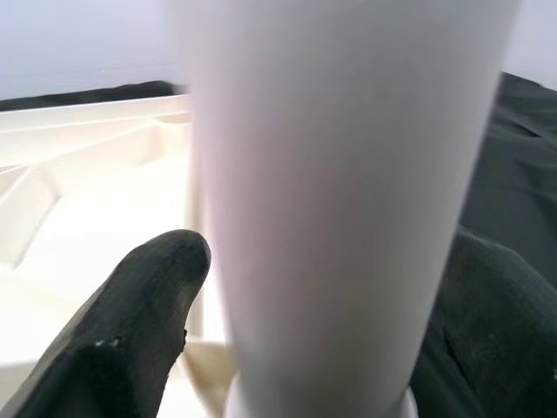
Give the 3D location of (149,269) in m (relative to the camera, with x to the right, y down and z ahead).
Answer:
(-0.026, 0.013, 0.070)

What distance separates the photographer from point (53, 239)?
0.199 meters

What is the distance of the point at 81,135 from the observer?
259mm

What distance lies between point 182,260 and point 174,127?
20.1 centimetres

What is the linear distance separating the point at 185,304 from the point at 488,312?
0.220ft

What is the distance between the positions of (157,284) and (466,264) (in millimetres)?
64

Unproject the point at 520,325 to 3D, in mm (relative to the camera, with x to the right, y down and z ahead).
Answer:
(43, 21, 63)

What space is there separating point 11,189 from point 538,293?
0.879ft

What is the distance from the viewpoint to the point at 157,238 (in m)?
0.095

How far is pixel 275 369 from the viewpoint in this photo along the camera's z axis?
0.237 feet

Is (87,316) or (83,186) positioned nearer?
(87,316)

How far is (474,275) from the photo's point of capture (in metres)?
0.073

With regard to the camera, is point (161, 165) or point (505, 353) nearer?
point (505, 353)

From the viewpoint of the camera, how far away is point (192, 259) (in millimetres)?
81

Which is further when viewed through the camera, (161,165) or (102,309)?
(161,165)

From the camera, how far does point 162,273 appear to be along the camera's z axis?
7.1cm

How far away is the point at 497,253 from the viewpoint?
0.073m
